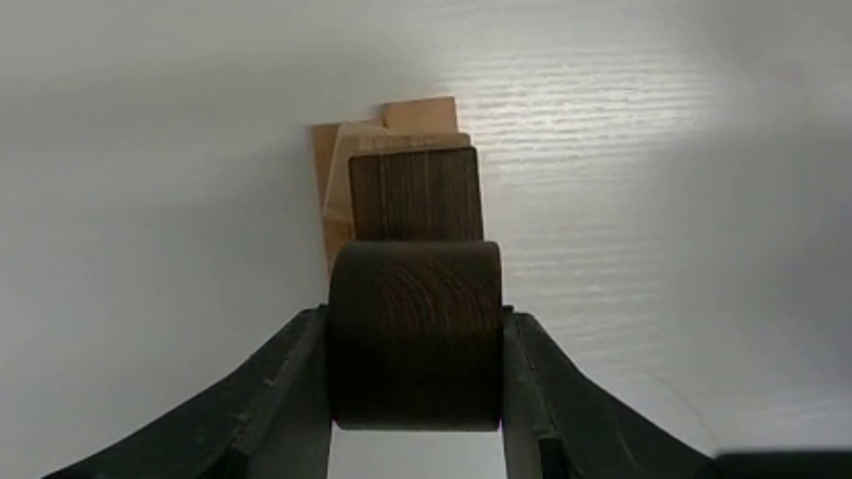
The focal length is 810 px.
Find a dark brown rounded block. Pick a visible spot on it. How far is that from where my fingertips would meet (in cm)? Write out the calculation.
Where the fingertips would meet: at (415, 326), depth ≈ 14.9 cm
Dark brown rounded block: at (414, 322), depth ≈ 14.0 cm
Ahead = object depth - fingertip depth = 14.0 - 14.9 = -0.9 cm
Right of the fingertips ≈ 0.0 cm
Down from the fingertips ≈ -0.2 cm
Straight-line distance = √(ahead² + right² + down²) = √((-0.9)² + 0.0² + (-0.2)²) = 0.9 cm
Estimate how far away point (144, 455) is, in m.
0.08
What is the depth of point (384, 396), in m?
0.14
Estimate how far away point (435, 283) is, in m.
0.14
